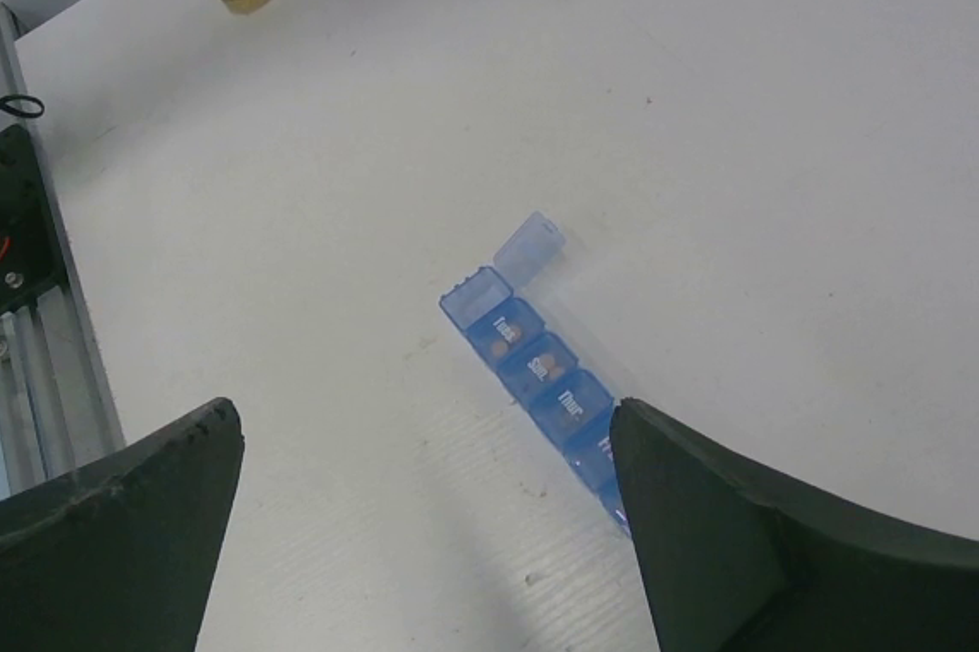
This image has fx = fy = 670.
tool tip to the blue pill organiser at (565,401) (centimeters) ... 20.8
